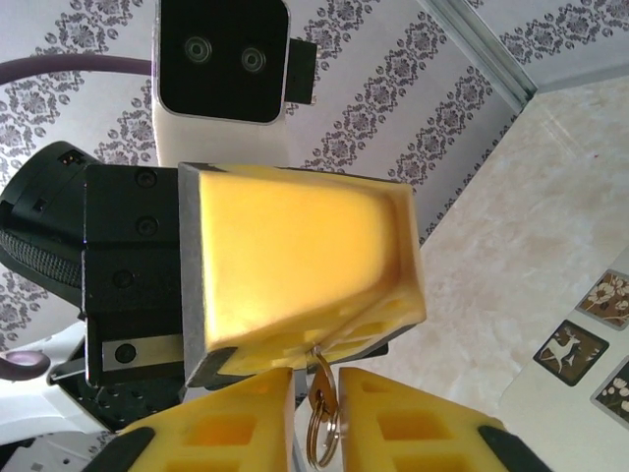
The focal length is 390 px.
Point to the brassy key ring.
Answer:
[320, 442]

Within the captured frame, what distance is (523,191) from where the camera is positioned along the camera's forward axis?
1.779 ft

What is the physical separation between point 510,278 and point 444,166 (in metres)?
0.324

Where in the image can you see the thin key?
(318, 378)

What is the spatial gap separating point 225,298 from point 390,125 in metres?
0.681

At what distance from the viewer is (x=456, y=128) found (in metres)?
0.724

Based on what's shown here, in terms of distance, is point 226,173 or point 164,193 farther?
point 164,193

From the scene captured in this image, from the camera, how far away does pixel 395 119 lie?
695mm

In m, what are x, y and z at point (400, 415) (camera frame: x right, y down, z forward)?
(0.016, 0.032, 0.071)

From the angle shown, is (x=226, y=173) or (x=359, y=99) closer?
(x=226, y=173)

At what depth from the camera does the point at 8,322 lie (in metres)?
0.595

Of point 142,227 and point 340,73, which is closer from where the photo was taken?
point 142,227

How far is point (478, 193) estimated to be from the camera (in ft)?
2.062

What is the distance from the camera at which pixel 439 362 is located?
0.478 meters

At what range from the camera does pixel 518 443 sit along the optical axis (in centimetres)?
6.0

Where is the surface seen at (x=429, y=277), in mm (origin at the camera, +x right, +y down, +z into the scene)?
(178, 58, 597)

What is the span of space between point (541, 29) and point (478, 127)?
0.182 m

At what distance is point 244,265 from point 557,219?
50.1cm

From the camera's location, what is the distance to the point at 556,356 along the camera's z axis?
0.912 feet
